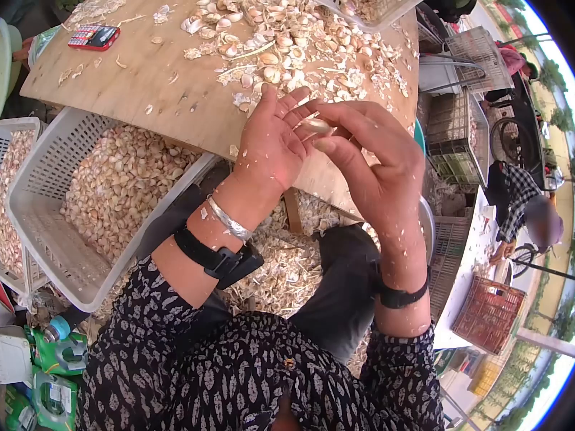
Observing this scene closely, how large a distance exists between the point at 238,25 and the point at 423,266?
0.466 metres

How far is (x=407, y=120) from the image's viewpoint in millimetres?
436

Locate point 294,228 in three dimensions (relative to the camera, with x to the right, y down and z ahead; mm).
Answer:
(16, 31, 535)

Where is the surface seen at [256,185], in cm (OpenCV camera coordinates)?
(-3.1, -3.0, 21.8)

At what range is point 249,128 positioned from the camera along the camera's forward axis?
216 millimetres

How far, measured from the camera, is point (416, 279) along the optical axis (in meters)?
0.200

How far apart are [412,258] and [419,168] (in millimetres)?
92

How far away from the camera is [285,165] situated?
0.234 m

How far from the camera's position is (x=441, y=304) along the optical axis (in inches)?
31.98

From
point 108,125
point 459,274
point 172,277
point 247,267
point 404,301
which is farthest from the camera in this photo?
point 459,274

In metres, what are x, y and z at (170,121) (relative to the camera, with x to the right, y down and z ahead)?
(-0.168, -0.141, 0.270)

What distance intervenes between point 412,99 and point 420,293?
476mm

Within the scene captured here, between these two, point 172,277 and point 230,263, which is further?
point 230,263

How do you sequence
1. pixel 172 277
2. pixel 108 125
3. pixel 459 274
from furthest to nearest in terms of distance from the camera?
1. pixel 459 274
2. pixel 108 125
3. pixel 172 277

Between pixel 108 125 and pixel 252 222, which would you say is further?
pixel 108 125

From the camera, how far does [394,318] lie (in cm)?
24.3

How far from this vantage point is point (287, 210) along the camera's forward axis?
523mm

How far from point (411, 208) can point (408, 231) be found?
0.077 feet

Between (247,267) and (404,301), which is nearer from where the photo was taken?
(404,301)

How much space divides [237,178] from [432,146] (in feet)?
4.083

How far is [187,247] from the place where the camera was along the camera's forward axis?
20.9cm

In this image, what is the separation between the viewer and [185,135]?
28.0 cm

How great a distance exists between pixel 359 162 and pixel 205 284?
0.637 feet
